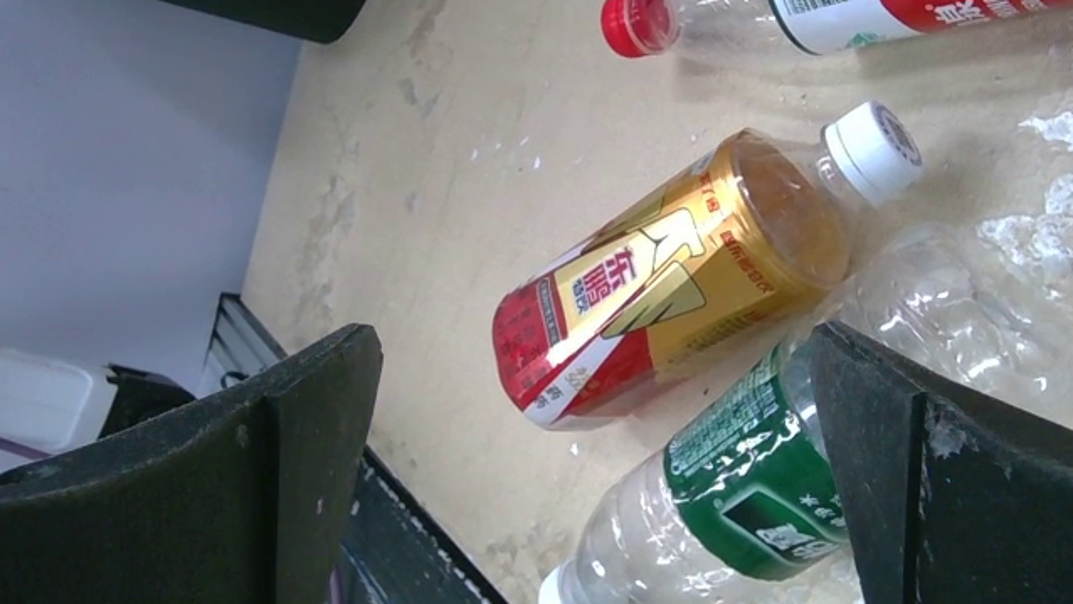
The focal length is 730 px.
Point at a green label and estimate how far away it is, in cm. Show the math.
Position in the image: (747, 470)
Endpoints: (719, 400), (788, 577)
Apparent size = sqrt((788 - 719)^2 + (577 - 400)^2) = 190 px
Physical size: about 6.0 cm
Distance = focal length * physical size / apparent size = 730 * 6.0 / 190 = 23.1 cm
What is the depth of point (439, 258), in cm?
49.3
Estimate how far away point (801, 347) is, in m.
0.220
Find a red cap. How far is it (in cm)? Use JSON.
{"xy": [638, 19], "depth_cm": 31.6}
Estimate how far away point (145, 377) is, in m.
0.526
